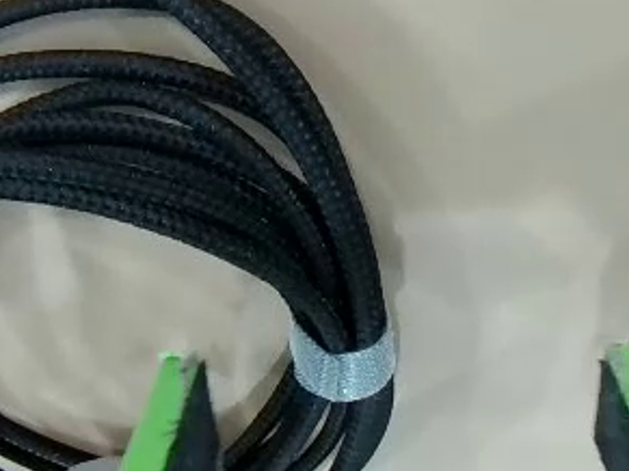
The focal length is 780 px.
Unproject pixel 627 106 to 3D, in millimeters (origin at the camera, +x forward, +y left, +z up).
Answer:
(128, -54, 22)

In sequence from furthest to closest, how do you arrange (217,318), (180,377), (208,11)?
(217,318) > (180,377) > (208,11)

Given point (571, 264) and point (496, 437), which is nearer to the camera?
point (571, 264)

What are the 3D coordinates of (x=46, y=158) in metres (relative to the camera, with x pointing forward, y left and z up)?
(0.122, 0.044, 0.012)

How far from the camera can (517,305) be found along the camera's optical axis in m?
0.153

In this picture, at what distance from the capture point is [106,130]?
0.416ft

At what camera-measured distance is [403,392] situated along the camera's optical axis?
0.167m

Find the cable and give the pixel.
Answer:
(87, 184)

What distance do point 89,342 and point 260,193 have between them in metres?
0.059

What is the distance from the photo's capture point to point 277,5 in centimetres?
12.1

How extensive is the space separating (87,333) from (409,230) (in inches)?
2.82

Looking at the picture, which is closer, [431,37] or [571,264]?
[431,37]

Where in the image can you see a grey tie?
(340, 366)

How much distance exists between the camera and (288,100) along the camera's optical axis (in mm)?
122

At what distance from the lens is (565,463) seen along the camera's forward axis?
0.591 ft

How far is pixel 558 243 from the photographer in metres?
0.144

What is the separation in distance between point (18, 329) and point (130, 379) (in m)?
0.027

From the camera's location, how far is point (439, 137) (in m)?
0.133

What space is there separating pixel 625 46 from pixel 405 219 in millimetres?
50
